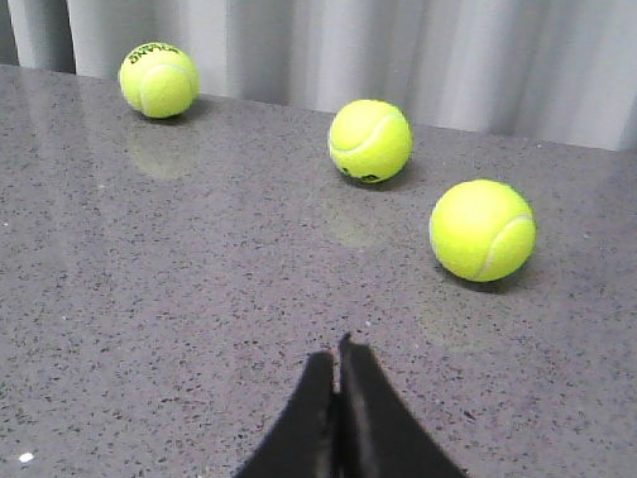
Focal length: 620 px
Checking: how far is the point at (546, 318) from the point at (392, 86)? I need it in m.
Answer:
around 0.324m
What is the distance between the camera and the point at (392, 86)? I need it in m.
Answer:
around 0.633m
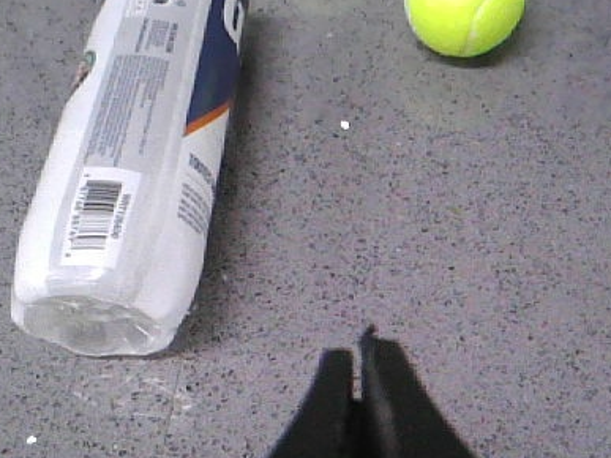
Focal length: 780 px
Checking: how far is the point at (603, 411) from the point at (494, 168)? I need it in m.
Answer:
around 0.134m
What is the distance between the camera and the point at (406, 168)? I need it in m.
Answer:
around 0.403m
